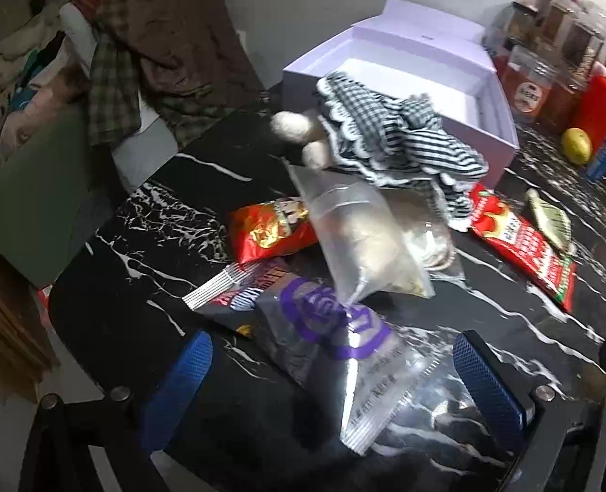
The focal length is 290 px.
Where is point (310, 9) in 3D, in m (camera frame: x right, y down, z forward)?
(0.003, -0.618, 0.582)

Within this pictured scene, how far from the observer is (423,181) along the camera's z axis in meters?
0.151

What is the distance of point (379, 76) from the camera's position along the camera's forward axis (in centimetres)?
35.0

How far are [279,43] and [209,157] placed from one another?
0.690m

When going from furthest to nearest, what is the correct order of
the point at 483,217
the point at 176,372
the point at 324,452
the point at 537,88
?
the point at 537,88 → the point at 483,217 → the point at 324,452 → the point at 176,372

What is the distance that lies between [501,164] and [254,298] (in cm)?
23.1

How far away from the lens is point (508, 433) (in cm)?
5.5

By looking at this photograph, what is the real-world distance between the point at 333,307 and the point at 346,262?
2.2cm

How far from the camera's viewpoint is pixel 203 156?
0.817 feet

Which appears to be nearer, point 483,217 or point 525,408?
point 525,408

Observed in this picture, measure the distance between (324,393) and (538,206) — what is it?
24.0 centimetres

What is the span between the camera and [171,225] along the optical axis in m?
0.205

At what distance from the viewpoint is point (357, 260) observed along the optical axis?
0.132m

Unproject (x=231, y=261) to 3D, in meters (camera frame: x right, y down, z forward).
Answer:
(-0.047, 0.010, 0.191)

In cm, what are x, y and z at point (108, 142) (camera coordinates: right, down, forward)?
(-44.1, -22.7, 52.0)

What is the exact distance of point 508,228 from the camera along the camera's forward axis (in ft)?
0.662

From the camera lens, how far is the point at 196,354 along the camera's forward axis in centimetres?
9.6

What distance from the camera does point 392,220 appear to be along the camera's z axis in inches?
6.20

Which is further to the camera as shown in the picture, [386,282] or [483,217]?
[483,217]

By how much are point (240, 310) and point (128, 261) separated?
4.30 inches

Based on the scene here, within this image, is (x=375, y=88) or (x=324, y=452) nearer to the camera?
(x=324, y=452)

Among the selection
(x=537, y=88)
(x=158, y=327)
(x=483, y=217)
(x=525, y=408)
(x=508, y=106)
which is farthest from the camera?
(x=508, y=106)

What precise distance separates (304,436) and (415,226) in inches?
5.72
